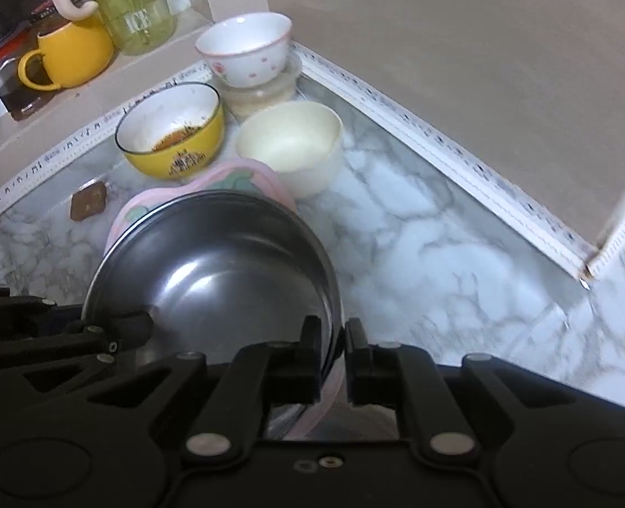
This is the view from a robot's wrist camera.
(1) Are the camera and the spot at (39, 124) separated by more than 40 in?
[A] No [B] Yes
Solution: [A] No
(2) Depth reading at the spot at (554, 48)?
[A] 1.9 in [B] 15.9 in [C] 3.8 in [D] 7.8 in
Solution: [D] 7.8 in
(3) From where the camera stands, is the spot at (375, 175) or the spot at (241, 419) closer?
[A] the spot at (241, 419) [B] the spot at (375, 175)
Solution: [A] the spot at (241, 419)
(4) How far into the scene is the spot at (38, 106), counting from the camera?
[A] 16.2 in [B] 7.5 in
Solution: [A] 16.2 in
